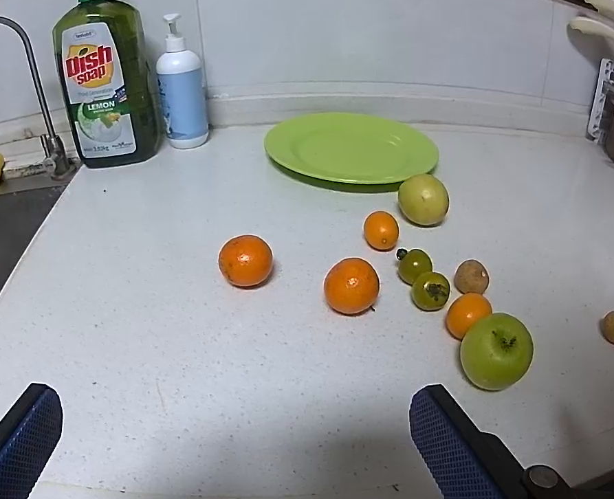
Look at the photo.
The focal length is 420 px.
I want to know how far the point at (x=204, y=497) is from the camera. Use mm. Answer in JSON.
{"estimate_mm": 196}
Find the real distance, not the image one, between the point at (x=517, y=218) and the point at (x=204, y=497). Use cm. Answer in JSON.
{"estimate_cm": 41.4}
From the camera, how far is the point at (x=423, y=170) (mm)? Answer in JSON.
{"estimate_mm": 470}
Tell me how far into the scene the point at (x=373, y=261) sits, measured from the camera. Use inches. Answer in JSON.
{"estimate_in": 14.4}
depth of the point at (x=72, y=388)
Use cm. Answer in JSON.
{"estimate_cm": 24.4}
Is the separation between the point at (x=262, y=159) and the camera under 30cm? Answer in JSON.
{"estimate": false}
